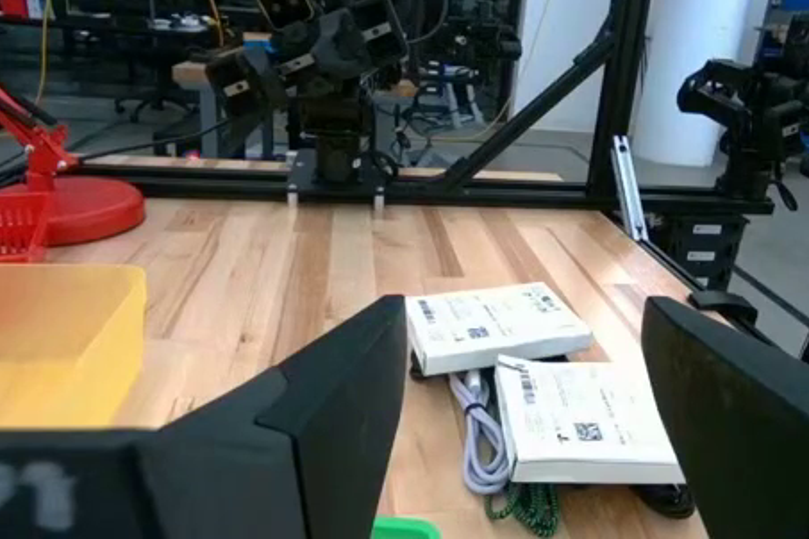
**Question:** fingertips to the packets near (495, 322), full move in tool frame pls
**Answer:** 0.003 metres right; 0.149 metres down; 0.262 metres forward

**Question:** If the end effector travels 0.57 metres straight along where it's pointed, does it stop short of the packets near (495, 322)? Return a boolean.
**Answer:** False

